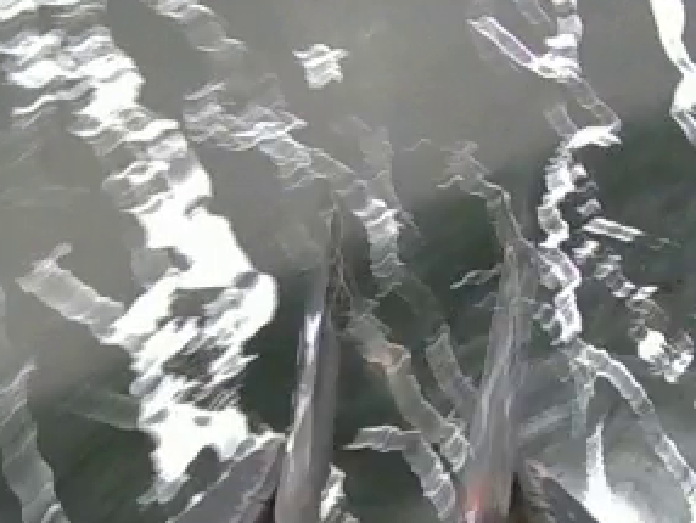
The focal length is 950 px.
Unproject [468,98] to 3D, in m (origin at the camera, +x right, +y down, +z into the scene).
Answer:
(0.046, -0.060, 0.362)

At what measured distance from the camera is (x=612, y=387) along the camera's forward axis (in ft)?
1.089

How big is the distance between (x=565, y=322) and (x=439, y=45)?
0.380 ft

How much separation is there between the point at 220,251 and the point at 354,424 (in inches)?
3.23

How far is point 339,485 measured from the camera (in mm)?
336

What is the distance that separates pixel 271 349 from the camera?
1.151 ft

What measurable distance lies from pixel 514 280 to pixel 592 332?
0.034 meters

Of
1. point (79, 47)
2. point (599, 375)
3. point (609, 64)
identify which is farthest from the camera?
point (79, 47)

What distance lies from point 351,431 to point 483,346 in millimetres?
57

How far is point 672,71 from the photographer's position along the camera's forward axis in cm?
35.4

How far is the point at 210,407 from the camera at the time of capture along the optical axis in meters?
0.349

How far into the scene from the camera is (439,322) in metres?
0.345

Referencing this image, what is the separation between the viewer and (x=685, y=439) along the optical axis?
1.065 feet

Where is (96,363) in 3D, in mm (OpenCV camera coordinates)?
(-93, 39, 358)

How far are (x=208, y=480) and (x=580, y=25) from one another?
8.61 inches

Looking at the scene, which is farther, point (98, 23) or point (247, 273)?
point (98, 23)

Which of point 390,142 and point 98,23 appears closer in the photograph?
point 390,142

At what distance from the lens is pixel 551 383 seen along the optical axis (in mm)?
335

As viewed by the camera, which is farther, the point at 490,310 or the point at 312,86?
the point at 312,86

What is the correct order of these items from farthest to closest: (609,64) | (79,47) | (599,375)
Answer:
1. (79,47)
2. (609,64)
3. (599,375)

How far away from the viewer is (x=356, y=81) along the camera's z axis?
0.369 meters

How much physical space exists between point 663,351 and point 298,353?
0.132m

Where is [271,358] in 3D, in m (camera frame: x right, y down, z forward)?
(-0.028, 0.036, 0.350)
